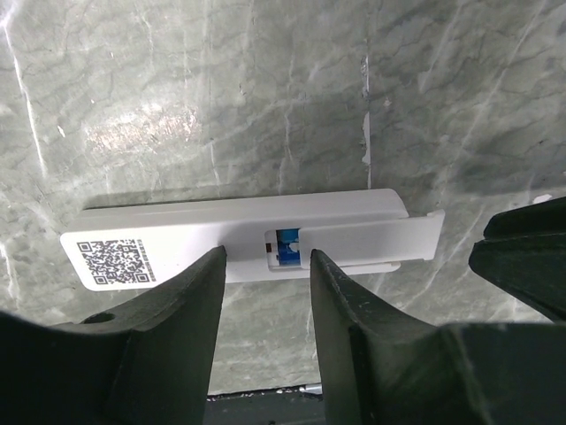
**Checking: how far is the half-slid white battery cover seen at (371,241) from my camera right now?
[A] 8.2 centimeters
[B] 27.4 centimeters
[C] 15.0 centimeters**
[C]

**Distance of the long white plastic remote control seen at (221,235) from camera < 10 centimeters?
[A] Yes
[B] No**
[B]

**Need to know if point (57,196) is further from the camera than point (67,31).
[A] Yes
[B] No**
[A]

**Give me the depth of the small blue battery seen at (286,246).
[A] 25.9 centimeters
[B] 5.4 centimeters
[C] 15.4 centimeters
[D] 9.1 centimeters**
[C]

**Looking at this photo, would you say point (240,273) is nearer to the camera than point (312,14)?
[A] Yes
[B] No**
[B]

**Can you tell how far point (77,113) is from the camera?
[A] 4.0 centimeters
[B] 13.7 centimeters
[C] 6.1 centimeters
[D] 9.1 centimeters**
[B]

**Let me check the distance from the half-slid white battery cover seen at (371,241) to the long white plastic remote control seen at (221,235).
[A] 6.5 centimeters
[B] 3.3 centimeters**
[A]

**Calculate the distance from the small blue battery seen at (286,246) to point (57,196).
[A] 15.2 centimeters
[B] 7.6 centimeters
[C] 10.7 centimeters**
[C]

